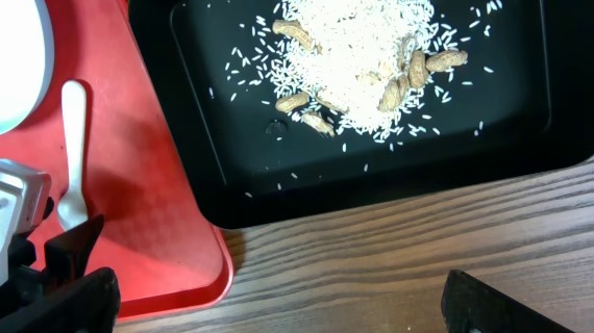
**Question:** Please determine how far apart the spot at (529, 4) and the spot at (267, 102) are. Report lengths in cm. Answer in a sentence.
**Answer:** In the real scene, the spot at (529, 4) and the spot at (267, 102) are separated by 18.5 cm, point to point.

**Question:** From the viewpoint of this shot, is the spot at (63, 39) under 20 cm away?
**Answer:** no

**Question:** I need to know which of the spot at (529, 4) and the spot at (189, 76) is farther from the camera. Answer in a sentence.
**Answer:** When the spot at (529, 4) and the spot at (189, 76) are compared by camera distance, the farther is the spot at (189, 76).

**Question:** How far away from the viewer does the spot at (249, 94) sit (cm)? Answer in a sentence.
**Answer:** The spot at (249, 94) sits 26.2 cm from the camera.

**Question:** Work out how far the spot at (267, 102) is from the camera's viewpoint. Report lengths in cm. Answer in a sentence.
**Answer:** Seen from the camera, the spot at (267, 102) lies at a depth of 26.2 cm.

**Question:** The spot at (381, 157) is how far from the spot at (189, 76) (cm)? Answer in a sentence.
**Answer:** As the crow flies, the spot at (189, 76) to the spot at (381, 157) is 16.4 cm.

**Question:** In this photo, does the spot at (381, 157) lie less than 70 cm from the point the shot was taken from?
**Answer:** yes

